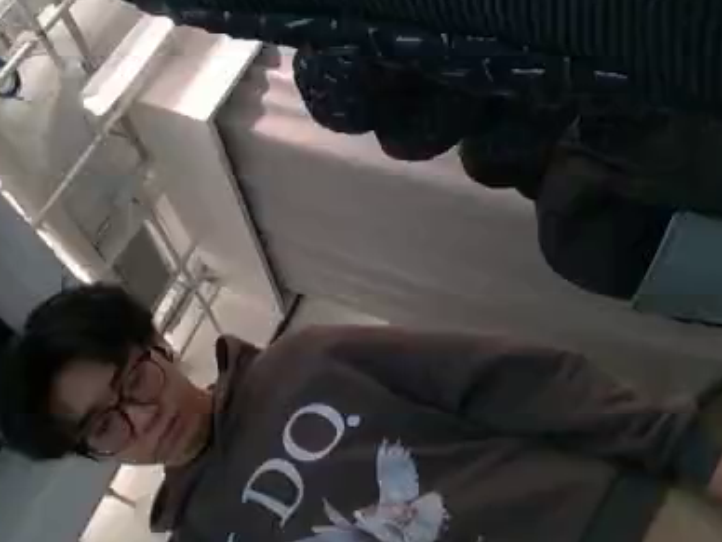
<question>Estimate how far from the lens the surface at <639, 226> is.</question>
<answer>131.7 centimetres or so.</answer>
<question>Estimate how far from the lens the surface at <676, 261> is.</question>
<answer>129.3 centimetres or so.</answer>
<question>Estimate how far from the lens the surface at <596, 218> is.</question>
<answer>138.1 centimetres or so.</answer>
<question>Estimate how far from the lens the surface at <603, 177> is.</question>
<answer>132.0 centimetres or so.</answer>
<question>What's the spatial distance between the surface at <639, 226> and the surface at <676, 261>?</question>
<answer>Best guess: 9.0 centimetres.</answer>
